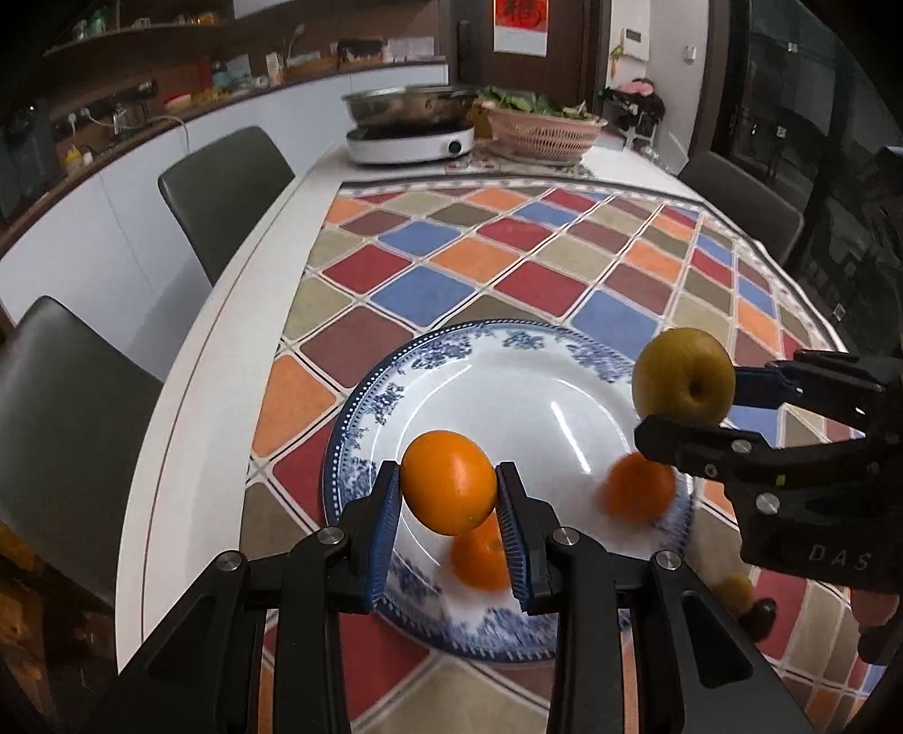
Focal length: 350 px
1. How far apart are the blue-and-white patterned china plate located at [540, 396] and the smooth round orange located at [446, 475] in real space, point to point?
13.4 cm
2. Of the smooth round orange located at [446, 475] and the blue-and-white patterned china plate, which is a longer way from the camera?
the blue-and-white patterned china plate
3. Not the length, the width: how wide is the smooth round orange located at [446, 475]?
3.0 cm
